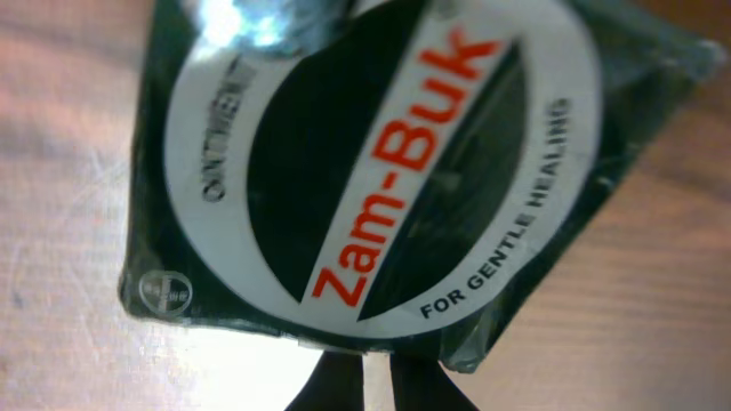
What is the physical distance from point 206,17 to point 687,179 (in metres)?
0.102

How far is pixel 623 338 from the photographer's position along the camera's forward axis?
112mm

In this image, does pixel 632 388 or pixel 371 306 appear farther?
pixel 632 388

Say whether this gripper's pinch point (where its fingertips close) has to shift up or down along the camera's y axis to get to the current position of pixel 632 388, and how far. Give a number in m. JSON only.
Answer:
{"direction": "down", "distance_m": 0.030}

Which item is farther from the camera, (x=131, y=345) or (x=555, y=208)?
(x=131, y=345)

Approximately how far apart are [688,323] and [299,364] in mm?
118

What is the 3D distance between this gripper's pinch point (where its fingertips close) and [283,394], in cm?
3.4

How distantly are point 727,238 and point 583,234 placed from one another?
4.1 cm

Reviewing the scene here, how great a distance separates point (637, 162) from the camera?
79mm

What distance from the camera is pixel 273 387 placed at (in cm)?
10.6

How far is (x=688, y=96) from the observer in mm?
72

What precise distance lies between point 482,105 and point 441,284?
0.031 m

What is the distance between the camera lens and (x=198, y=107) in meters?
0.050

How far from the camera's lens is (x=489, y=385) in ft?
0.385

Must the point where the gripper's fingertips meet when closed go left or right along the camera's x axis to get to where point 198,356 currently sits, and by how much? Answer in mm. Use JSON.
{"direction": "left", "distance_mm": 43}

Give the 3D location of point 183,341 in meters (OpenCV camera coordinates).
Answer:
(-0.045, 0.035, 0.093)

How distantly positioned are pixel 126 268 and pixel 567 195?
0.089m

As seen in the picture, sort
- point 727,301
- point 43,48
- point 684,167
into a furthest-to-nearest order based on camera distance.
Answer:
1. point 727,301
2. point 684,167
3. point 43,48

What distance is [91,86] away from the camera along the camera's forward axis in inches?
2.37

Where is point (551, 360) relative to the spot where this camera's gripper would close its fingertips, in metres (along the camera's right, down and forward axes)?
(0.059, 0.014, 0.019)

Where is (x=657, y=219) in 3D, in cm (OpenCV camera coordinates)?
(7.1, 0.4, 8.9)

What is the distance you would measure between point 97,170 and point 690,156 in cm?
12.1

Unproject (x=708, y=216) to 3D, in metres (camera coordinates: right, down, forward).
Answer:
(0.085, 0.003, 0.090)

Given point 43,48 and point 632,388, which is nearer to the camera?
point 43,48

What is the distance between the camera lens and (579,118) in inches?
2.23

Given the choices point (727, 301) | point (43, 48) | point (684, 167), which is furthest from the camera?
point (727, 301)

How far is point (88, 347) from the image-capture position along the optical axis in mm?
90
